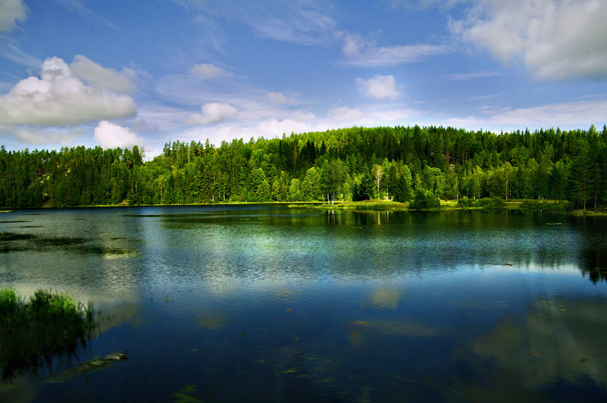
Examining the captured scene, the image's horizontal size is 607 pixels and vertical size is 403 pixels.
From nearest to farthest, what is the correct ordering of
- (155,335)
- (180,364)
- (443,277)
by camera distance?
(180,364) < (155,335) < (443,277)

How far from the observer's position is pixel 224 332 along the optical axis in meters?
15.3

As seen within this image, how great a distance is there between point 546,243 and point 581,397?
3436 cm

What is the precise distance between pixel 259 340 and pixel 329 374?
3.65m

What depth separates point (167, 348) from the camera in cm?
1388

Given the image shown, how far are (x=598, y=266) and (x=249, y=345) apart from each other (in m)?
27.6

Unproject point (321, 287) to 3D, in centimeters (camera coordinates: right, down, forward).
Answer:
(108, 512, 2233)

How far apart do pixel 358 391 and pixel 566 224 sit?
6363cm

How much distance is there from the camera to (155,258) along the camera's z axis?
1302 inches

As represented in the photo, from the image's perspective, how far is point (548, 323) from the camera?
1616 centimetres

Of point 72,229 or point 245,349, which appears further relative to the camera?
point 72,229

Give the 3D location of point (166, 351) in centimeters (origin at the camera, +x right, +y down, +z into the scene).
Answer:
(-499, 547, 1360)

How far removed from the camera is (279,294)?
20.7 meters

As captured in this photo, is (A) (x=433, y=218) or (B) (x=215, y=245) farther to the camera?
(A) (x=433, y=218)

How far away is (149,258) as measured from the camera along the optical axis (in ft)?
110

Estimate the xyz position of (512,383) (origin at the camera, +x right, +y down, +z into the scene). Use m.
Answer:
(6.28, 5.46, 11.24)

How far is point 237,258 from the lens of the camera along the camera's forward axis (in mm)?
32969

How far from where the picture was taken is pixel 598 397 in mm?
10438

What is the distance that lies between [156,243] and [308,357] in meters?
34.8

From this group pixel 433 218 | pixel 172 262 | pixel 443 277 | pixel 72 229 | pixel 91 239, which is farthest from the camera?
pixel 433 218

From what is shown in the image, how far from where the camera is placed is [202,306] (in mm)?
18828

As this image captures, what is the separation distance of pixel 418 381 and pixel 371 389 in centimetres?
155

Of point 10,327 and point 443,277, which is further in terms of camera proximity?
point 443,277
